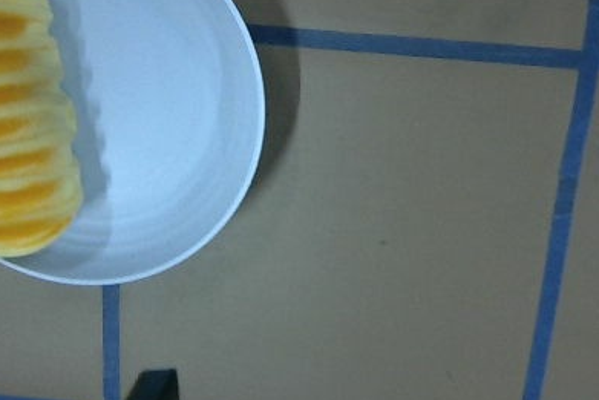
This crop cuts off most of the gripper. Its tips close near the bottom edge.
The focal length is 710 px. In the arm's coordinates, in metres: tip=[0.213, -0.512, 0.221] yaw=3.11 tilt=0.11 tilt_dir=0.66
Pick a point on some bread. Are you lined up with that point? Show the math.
Bread: at (3, 118)
Going straight down, the gripper lands at: (396, 159)
Gap right in the image: about -0.190 m
Gap up in the image: about 0.030 m
Image right, in the arm's axes = (cos(yaw), sin(yaw)) = (cos(3.11), sin(3.11)) = (-1.000, 0.032)
Image up, in the arm's axes = (-sin(yaw), cos(yaw)) = (-0.032, -1.000)
Move = gap right * image right + gap up * image up = -0.190 * (-1.000, 0.032) + 0.030 * (-0.032, -1.000) = (0.189, -0.036) m
New position = tip + move = (0.213, -0.512) + (0.189, -0.036) = (0.402, -0.548) m
Distance to move = sqrt(0.189^2 + (-0.036)^2) = 0.192 m
Lined up (within 0.02 m)? 0.192 >= 0.02, so no
